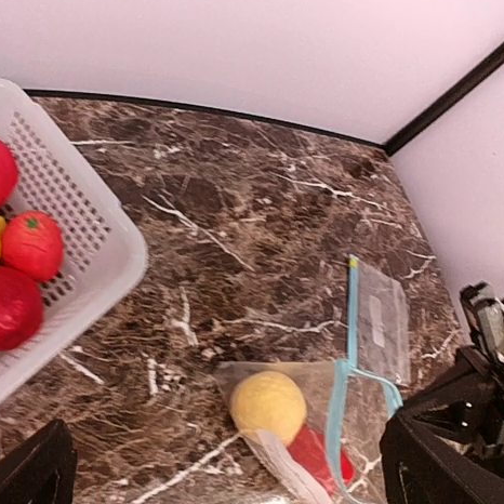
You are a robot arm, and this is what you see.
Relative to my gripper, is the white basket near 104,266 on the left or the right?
Left.
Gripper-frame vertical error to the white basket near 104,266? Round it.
You'd move 6 cm down.
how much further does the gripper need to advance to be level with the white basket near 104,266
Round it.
Around 23 cm to go.
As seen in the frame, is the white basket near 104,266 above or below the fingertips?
In the frame, the white basket near 104,266 is above the fingertips.
